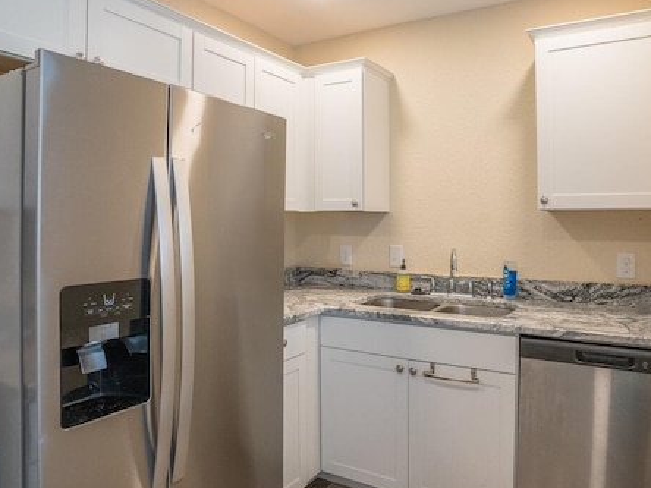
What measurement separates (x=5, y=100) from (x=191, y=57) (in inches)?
43.7

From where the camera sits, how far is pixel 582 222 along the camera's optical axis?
2365 millimetres

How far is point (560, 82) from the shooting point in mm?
2113

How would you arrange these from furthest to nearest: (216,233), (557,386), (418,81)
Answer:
1. (418,81)
2. (557,386)
3. (216,233)

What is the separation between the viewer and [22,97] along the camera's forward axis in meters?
1.16

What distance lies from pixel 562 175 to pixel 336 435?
1.63 metres

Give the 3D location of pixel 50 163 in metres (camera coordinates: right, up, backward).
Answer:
(-0.61, 0.18, -1.14)

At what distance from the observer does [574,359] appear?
70.0 inches

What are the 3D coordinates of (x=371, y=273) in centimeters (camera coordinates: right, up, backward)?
(29, -18, -301)

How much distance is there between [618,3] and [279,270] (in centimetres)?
209

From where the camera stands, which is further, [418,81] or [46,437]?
[418,81]

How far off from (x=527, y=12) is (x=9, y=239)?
252 centimetres

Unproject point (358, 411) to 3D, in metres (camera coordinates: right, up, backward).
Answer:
(0.16, -0.80, -2.30)

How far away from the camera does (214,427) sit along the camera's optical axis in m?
1.54

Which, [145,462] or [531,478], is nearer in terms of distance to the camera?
[145,462]

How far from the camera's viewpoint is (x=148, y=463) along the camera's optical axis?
4.42ft

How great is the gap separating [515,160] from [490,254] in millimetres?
519

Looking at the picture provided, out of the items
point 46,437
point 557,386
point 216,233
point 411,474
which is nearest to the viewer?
point 46,437

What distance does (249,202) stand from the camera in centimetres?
163

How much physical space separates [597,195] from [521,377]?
86 centimetres

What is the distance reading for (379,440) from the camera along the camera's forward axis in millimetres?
2250

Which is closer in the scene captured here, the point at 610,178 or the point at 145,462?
the point at 145,462

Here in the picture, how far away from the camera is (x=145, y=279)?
52.1 inches
